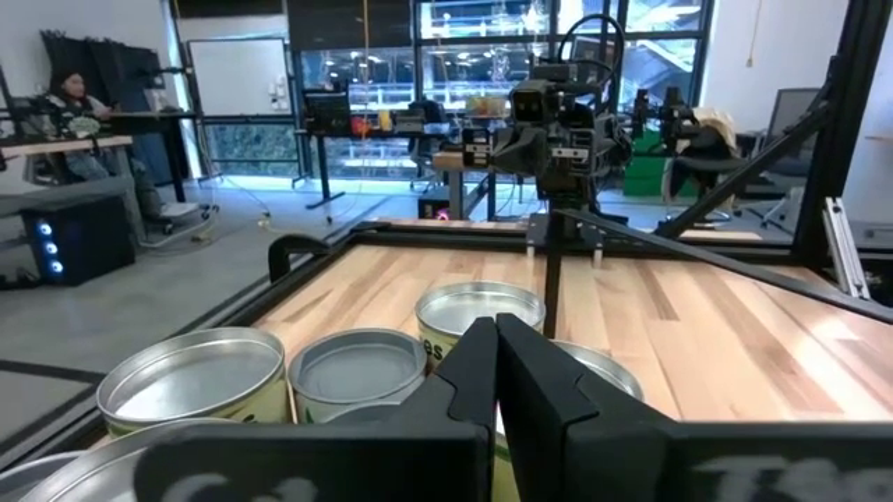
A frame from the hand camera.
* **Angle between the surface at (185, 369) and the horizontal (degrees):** 6 degrees
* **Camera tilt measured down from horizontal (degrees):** 20 degrees
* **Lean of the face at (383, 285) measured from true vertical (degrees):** 90 degrees
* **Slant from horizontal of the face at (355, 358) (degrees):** 3 degrees
